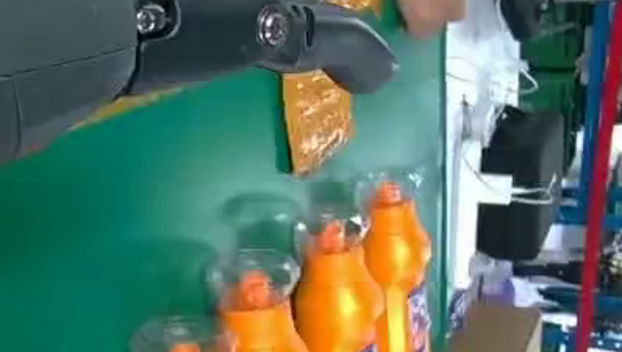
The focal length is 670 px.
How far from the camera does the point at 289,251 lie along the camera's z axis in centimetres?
54.7

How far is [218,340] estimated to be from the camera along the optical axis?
379 millimetres

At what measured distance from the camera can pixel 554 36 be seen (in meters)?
2.502

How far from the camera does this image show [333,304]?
0.516m
